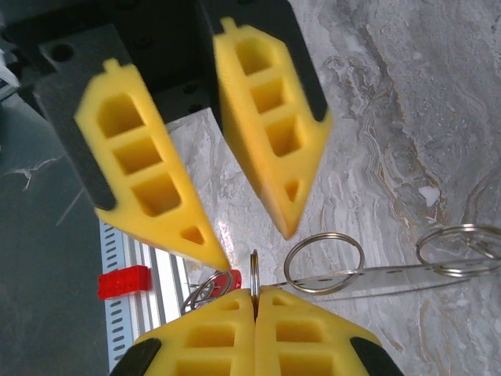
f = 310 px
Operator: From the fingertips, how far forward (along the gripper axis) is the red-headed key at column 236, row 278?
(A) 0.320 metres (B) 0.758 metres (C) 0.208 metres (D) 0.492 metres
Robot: C
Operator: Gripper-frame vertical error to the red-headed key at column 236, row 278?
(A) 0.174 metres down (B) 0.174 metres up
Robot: A
